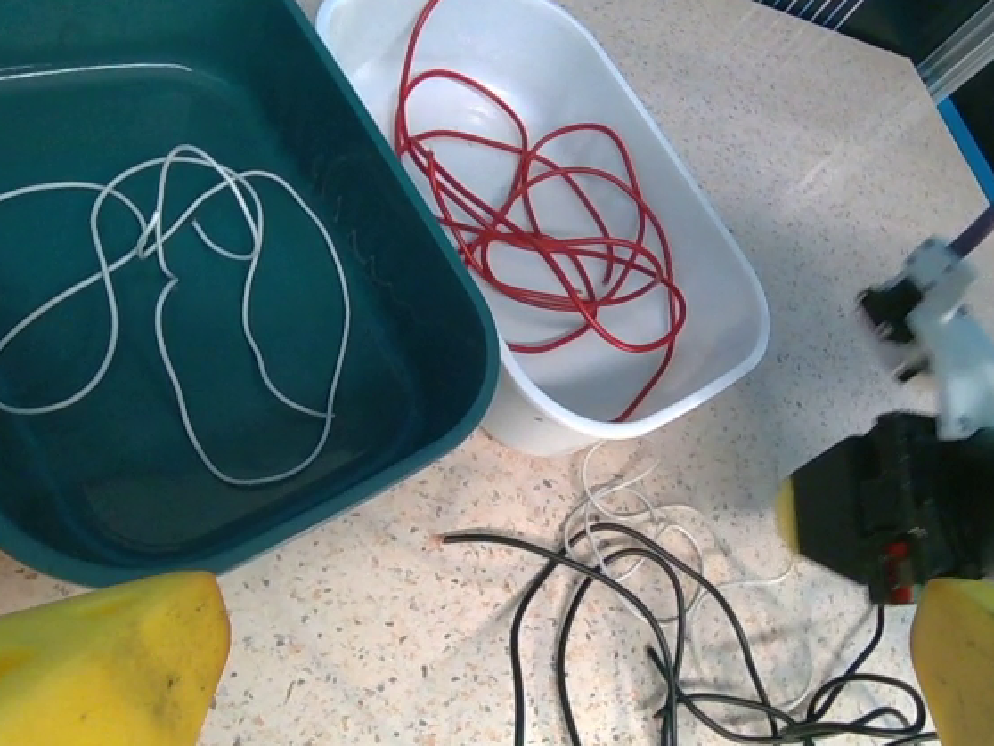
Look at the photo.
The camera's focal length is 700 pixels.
Prompt: quick check: the teal bin seen at (136, 45) to the left of gripper?
Response: Yes.

Prompt: To bring the teal bin seen at (136, 45) to the white bin seen at (499, 32), is the motion to the right or to the left in the image?
Response: right

Prompt: Can you tell me whether moving the gripper 20 inches forward would bring its fingertips beyond the teal bin seen at (136, 45)?
Response: Yes.

